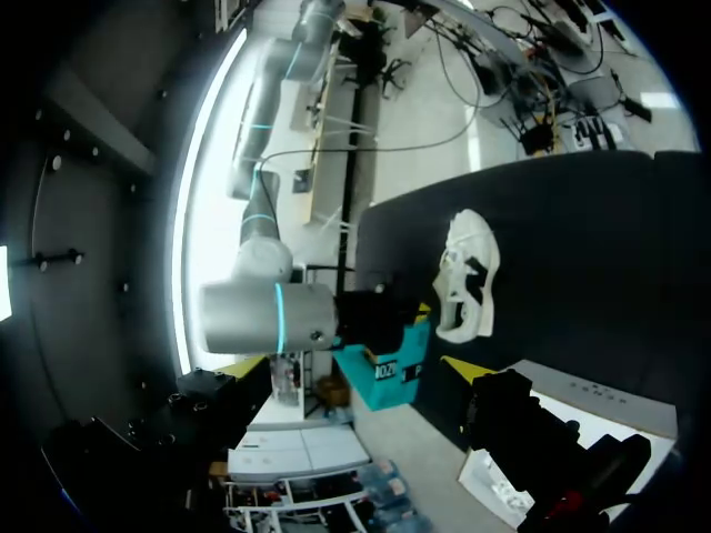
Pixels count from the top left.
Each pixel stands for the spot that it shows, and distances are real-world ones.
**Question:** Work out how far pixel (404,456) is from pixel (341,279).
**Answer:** roughly 2.59 m

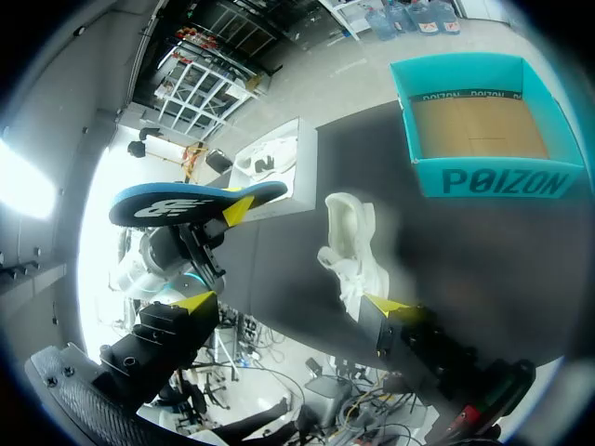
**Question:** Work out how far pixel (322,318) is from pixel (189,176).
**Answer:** roughly 4.87 m

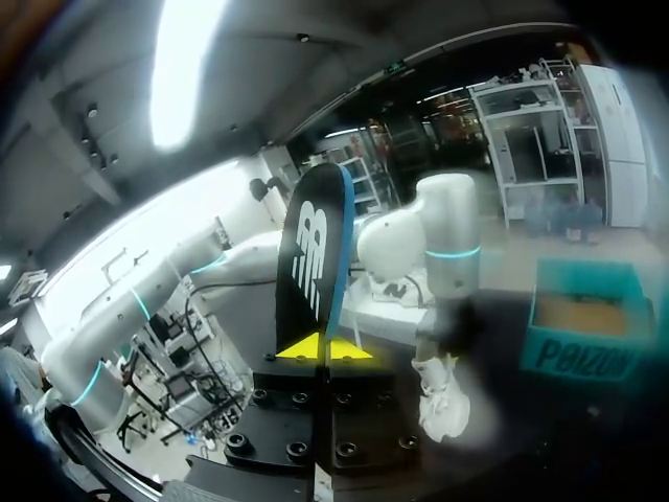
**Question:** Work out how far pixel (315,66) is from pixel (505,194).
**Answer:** roughly 3.29 m

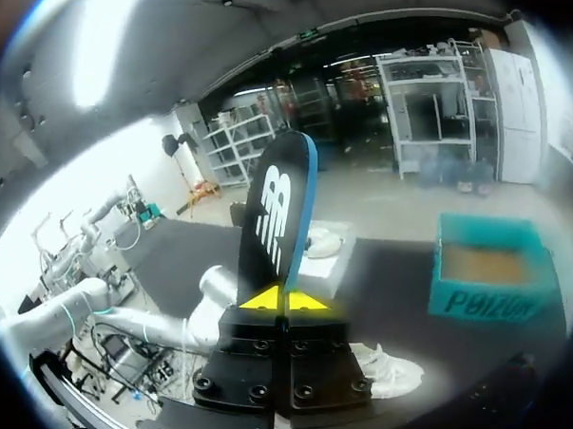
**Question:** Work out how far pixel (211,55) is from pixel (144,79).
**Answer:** roughly 1.48 m

